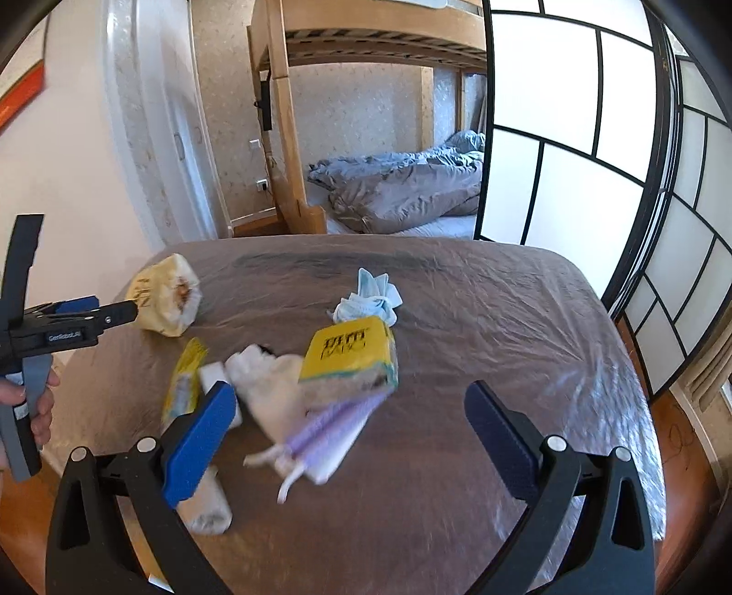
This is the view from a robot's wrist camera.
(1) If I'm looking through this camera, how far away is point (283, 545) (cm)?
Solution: Estimated at 12.9 centimetres.
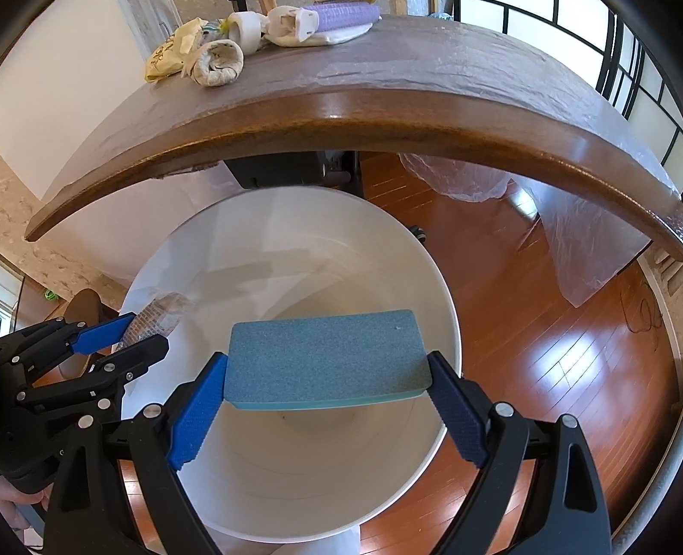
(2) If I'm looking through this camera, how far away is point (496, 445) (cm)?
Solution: Estimated at 5.4 centimetres.
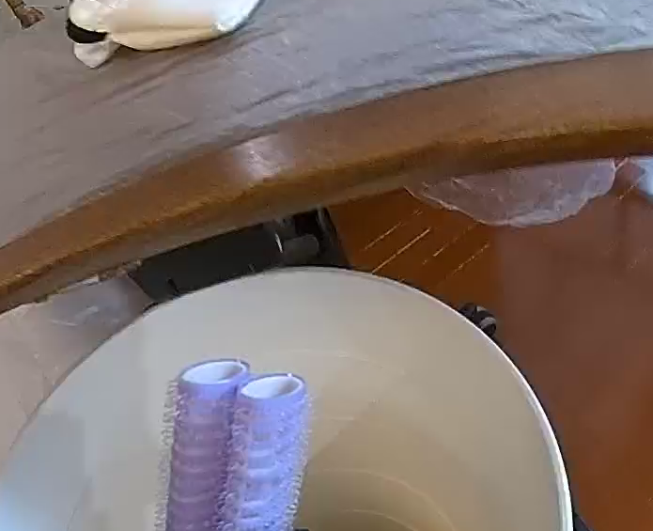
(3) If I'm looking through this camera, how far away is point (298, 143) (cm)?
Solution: Estimated at 19.1 centimetres.
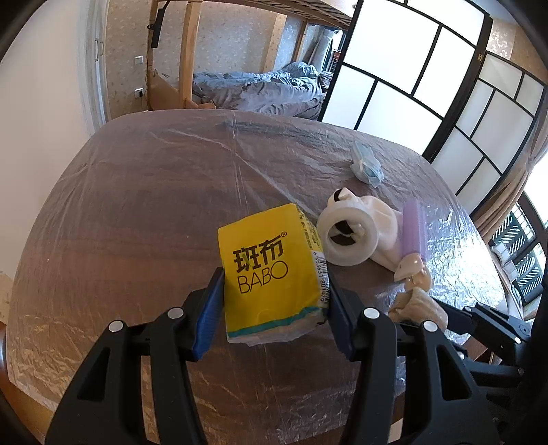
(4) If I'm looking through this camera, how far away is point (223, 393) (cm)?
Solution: Estimated at 9.4 centimetres.
